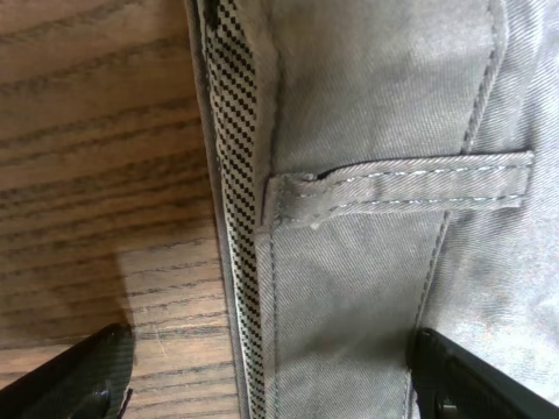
Find the distance between pixel (499, 41) and the camera.
I'd say 0.074 m.
the depth at pixel (351, 304)?
The camera is 0.096 m from pixel (351, 304).
Next: pixel (125, 157) or pixel (249, 371), which is closer to the camera?
Pixel (125, 157) is nearer the lens.
Checking: how far is pixel (387, 310) from my camera right now?
I'd say 0.098 m.
Please tell me the depth of pixel (264, 328) as seen from the camera.
Approximately 0.099 m.
